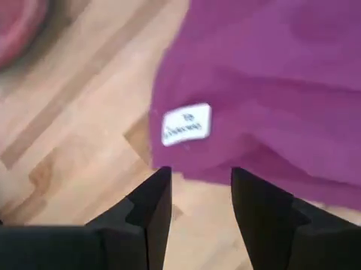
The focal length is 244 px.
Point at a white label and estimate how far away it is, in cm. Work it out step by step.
Position in the image: (186, 123)
Endpoints: (161, 129), (211, 118)
Apparent size = sqrt((211 - 161)**2 + (129 - 118)**2) = 51 px
Physical size ~ 5.3 cm
Depth = focal length * physical size / apparent size = 244 * 5.3 / 51 = 25.4 cm
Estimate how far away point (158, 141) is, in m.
0.252
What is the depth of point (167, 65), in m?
0.250
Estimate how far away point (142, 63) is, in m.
0.256
